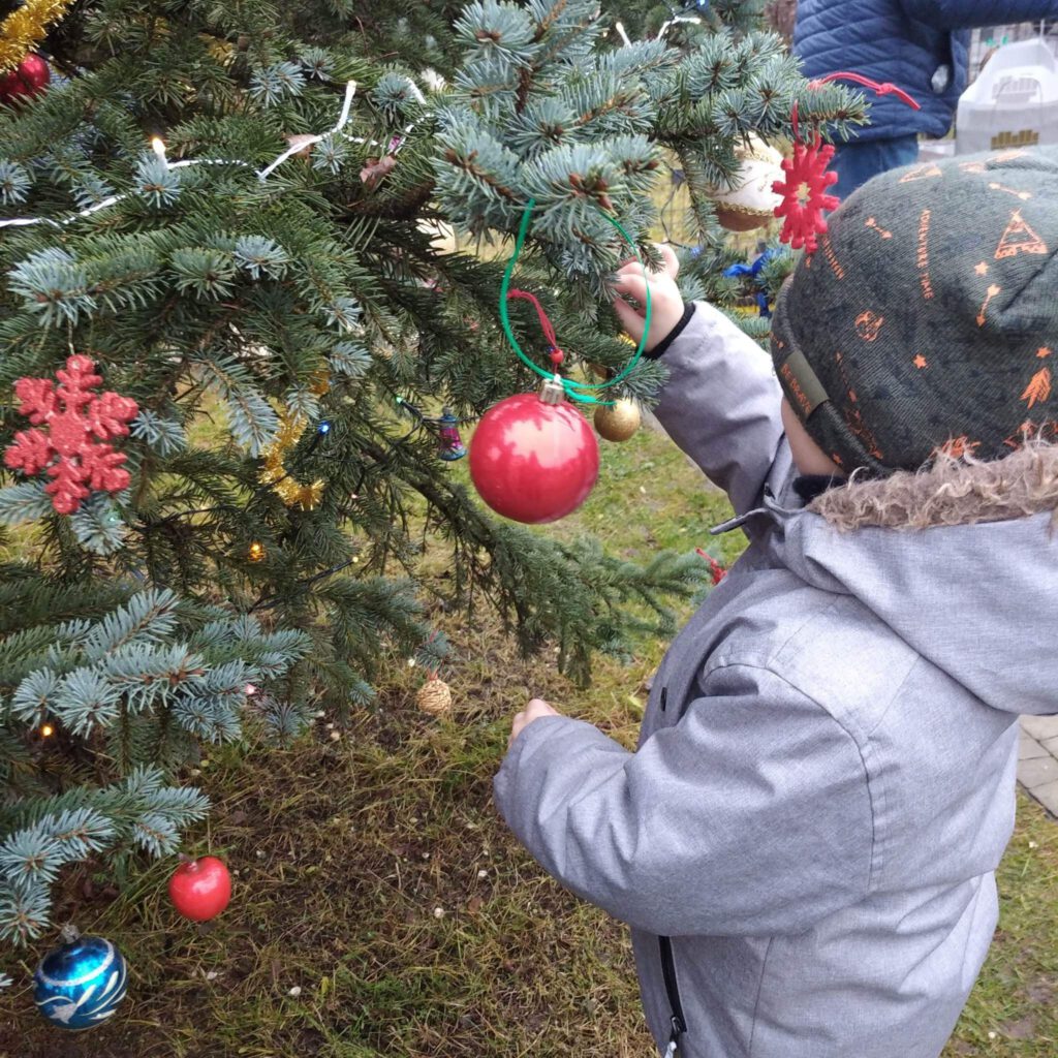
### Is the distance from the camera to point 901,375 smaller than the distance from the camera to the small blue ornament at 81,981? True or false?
True.

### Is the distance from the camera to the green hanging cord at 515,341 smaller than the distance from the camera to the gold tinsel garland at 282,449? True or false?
True.

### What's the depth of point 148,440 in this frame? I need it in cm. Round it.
79 centimeters.

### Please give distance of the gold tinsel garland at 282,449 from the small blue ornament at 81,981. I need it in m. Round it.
0.46 meters.

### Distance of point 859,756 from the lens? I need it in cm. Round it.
86 centimeters.

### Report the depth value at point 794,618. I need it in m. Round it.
0.89 meters.

